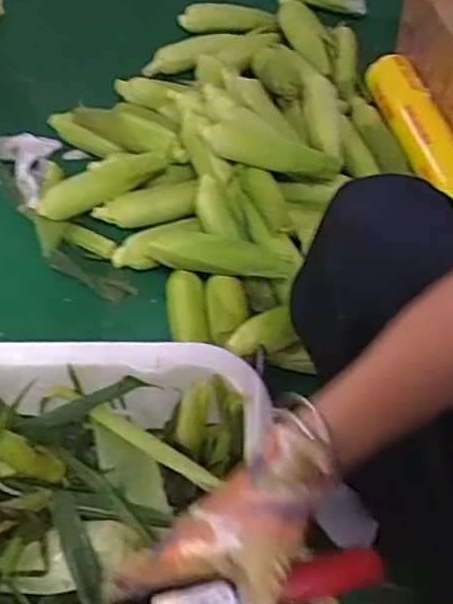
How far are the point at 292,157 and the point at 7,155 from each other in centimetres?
54.1

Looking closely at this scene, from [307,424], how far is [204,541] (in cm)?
9.1

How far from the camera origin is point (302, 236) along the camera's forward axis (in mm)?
1082

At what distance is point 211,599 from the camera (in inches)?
13.46

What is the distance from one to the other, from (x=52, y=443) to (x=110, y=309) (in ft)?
1.51

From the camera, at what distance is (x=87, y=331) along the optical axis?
1057 mm

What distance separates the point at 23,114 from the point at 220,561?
133.2 centimetres

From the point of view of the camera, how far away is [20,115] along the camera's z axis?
148.8 centimetres

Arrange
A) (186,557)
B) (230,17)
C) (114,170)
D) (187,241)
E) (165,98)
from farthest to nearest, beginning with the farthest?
1. (230,17)
2. (165,98)
3. (114,170)
4. (187,241)
5. (186,557)

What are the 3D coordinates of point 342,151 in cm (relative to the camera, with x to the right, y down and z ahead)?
(20.5, -26.6, 118.4)

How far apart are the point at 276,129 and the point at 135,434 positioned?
26.53 inches

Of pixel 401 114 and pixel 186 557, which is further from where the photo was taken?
pixel 401 114

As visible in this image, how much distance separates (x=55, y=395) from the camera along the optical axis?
0.63m

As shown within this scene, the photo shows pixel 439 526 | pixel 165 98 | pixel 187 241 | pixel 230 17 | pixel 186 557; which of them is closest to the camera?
pixel 186 557

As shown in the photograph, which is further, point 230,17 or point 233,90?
point 230,17

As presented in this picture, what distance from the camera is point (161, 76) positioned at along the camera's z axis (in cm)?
134.7

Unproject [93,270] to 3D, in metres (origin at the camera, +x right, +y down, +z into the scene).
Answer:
(-0.212, -0.051, 1.092)

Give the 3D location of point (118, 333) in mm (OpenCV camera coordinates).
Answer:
(-167, 48, 1057)

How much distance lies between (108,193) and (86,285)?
6.54 inches

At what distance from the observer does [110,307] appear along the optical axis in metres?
1.06

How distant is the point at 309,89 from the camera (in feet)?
3.98

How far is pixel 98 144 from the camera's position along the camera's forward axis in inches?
48.58
